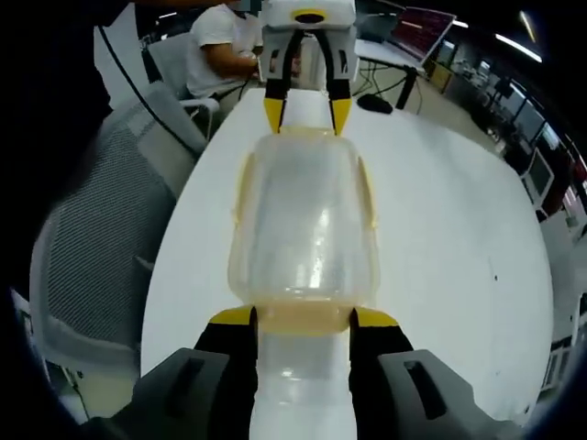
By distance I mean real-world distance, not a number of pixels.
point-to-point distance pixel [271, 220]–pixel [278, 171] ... 5.7 cm.
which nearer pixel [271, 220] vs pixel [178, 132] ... Pixel [271, 220].
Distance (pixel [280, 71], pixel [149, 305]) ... 32.1 cm.
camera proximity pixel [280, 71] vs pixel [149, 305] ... Pixel [280, 71].
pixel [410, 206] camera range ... 27.9 cm.
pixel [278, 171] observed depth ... 18.9 cm.
